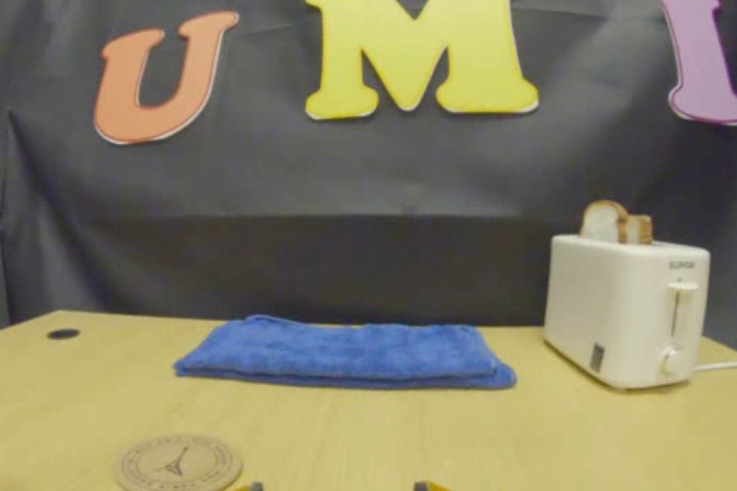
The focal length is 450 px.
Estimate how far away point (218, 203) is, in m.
0.686
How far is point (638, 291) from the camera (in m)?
0.382
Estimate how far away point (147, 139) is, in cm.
70.6
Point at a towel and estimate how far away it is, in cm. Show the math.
Location: (263, 347)
Edges: (198, 346), (500, 360)
Apparent size = √((500 - 198)² + (360 - 346)²) = 302 px
Physical size ≈ 35.9 cm
Depth = focal length × physical size / apparent size = 450 × 35.9 / 302 = 53.5 cm
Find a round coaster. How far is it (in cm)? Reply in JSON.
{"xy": [176, 466], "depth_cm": 27.9}
